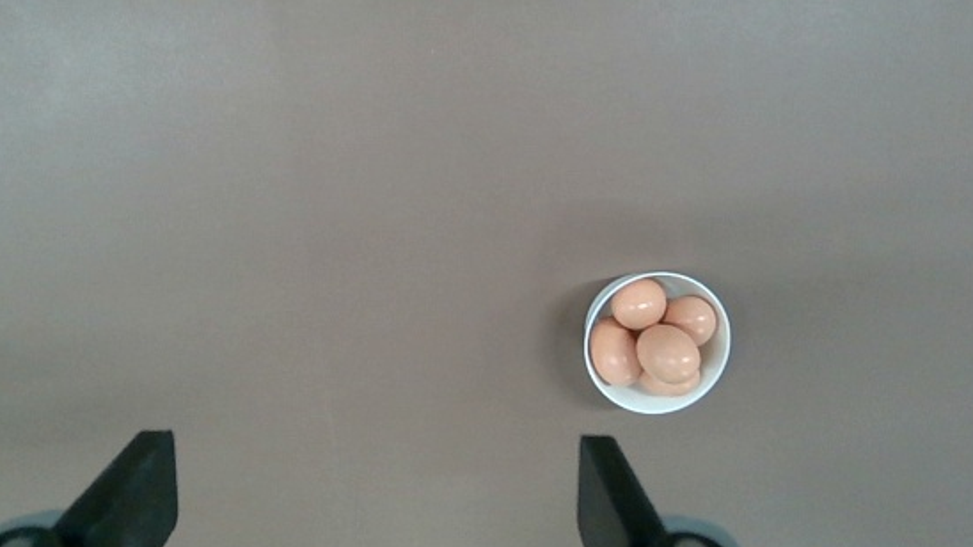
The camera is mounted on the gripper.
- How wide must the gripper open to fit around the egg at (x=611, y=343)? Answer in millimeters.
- It's about 34 millimeters across.
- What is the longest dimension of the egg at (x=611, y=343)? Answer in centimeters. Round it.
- It's 5 centimeters long.
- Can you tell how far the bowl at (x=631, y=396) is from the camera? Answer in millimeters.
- That's 564 millimeters.
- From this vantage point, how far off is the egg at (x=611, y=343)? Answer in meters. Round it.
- That's 0.56 meters.
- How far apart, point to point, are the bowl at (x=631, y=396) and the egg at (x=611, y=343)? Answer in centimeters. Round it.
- I get 5 centimeters.
